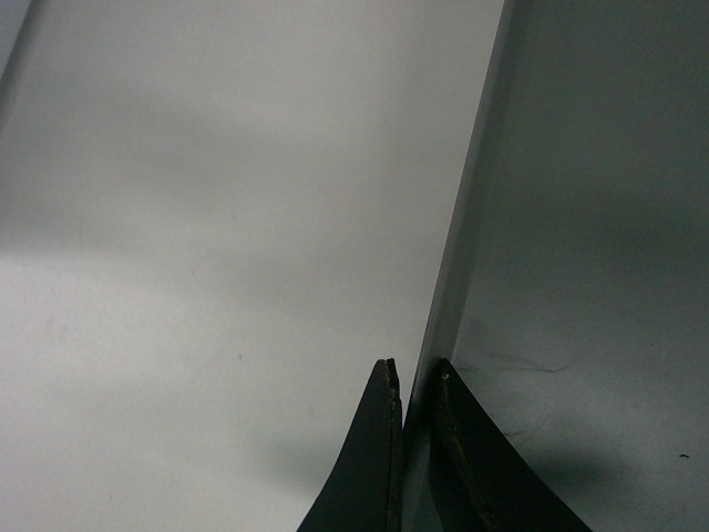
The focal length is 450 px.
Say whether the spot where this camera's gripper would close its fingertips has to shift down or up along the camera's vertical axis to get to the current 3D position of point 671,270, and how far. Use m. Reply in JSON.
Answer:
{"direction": "up", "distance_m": 0.024}

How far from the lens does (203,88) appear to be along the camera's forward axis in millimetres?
183

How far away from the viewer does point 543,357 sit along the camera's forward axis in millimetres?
104

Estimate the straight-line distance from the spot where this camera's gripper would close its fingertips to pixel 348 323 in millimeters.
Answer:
65

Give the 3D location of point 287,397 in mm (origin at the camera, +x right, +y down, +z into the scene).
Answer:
(-28, 44, 165)

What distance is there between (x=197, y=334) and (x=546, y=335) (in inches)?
4.97

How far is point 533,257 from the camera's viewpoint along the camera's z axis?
0.352 ft

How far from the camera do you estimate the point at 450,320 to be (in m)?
0.11

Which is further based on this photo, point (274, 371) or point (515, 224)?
point (274, 371)

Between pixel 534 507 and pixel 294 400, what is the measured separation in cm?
11.3

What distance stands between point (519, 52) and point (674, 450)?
10.2 centimetres

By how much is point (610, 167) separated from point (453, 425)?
75mm

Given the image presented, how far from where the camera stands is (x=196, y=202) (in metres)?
0.18

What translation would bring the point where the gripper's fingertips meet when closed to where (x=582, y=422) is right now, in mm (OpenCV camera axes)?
(40, 10, 1)

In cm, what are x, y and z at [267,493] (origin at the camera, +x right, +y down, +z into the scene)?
(-3.4, 7.6, 15.7)

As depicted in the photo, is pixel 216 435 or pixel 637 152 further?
pixel 216 435

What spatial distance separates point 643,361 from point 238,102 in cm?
16.8

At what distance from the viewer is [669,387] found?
0.10 meters

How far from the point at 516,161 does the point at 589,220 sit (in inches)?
0.88

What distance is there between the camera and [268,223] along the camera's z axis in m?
0.18

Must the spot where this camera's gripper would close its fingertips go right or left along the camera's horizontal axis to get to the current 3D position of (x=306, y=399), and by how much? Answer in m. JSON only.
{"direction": "left", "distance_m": 0.030}

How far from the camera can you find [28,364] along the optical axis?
16.8cm

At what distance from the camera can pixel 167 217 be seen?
0.588 ft

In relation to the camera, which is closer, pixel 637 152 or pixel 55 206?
pixel 637 152

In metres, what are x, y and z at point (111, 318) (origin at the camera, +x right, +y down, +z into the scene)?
(-0.100, 0.016, 0.176)
